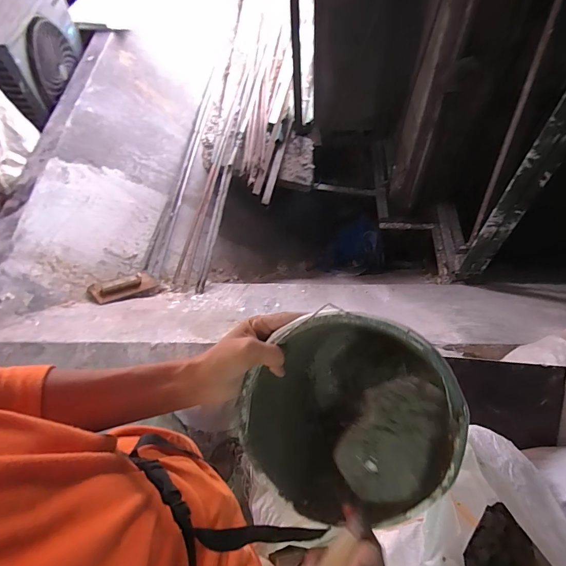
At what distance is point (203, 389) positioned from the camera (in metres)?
0.388

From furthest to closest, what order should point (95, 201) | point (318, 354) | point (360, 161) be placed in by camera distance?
1. point (360, 161)
2. point (95, 201)
3. point (318, 354)

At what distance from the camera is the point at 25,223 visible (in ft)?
4.749

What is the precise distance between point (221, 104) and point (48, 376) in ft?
8.573

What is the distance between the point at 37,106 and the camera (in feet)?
6.597

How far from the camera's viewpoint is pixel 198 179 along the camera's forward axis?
2.191 m

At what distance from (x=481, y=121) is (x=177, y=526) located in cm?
207.8

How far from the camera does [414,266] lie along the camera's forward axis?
98.84 inches

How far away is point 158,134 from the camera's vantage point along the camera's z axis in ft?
7.031

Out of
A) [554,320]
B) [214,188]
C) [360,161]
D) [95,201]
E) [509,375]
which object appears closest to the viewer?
[509,375]

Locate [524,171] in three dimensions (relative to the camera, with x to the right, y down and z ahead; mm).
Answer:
(846, -383, 1256)

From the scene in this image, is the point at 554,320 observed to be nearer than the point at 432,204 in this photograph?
Yes

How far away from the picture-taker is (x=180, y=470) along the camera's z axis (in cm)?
45.3

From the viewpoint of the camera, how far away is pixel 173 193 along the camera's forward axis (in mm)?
2014

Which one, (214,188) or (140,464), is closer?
(140,464)

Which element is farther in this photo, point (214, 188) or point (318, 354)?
point (214, 188)

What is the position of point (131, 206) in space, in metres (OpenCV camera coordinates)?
(-0.712, -0.356, 1.823)

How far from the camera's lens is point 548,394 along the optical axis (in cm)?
73.3

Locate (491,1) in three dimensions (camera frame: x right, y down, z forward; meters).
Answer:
(0.813, -1.081, 1.468)

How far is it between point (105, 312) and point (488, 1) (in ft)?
6.181

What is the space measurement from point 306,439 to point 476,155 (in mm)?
1935

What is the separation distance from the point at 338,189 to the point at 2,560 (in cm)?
245.2

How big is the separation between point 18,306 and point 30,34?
4.657 feet
